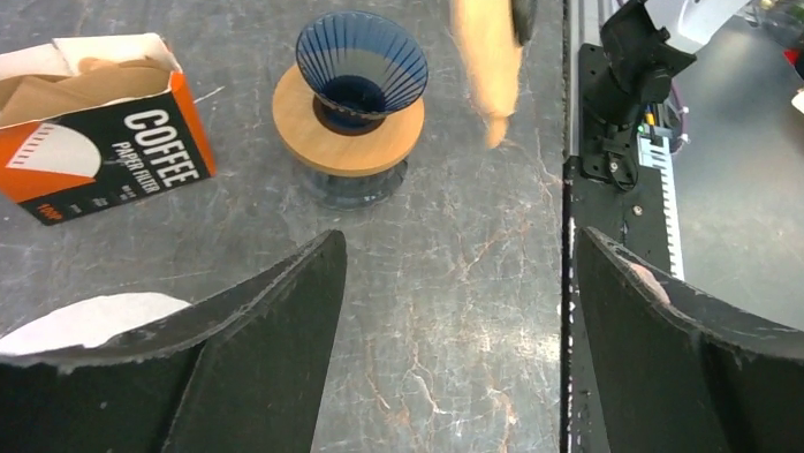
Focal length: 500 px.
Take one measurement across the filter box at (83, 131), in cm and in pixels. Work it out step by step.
True size ≈ 14.1 cm
Endpoints: (60, 39), (103, 209)
Size in pixels = √((103 - 60)² + (209 - 39)²) = 175 px
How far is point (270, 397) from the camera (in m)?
0.085
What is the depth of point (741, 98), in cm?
67.3
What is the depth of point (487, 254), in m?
0.486
